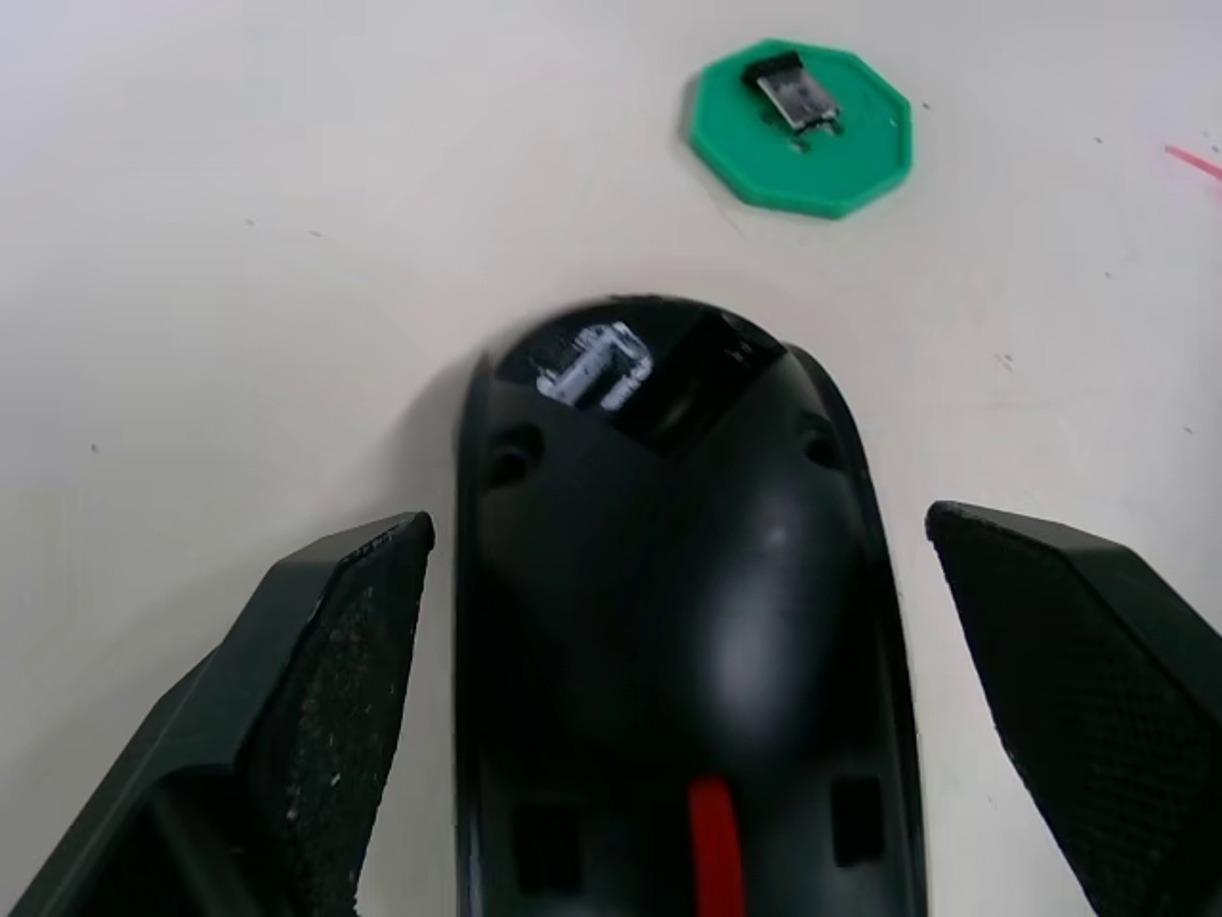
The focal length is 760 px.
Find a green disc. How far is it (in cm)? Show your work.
Pixel: (821, 172)
Endpoints: (693, 110), (911, 147)
Size in the image = sqrt((911 - 693)^2 + (147 - 110)^2) = 221 px
Real size ≈ 4.7 cm
Distance = focal length * real size / size in the image = 760 * 4.7 / 221 = 16.2 cm
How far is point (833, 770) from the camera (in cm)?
8.8
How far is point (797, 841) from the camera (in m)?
0.084
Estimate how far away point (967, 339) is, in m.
0.143
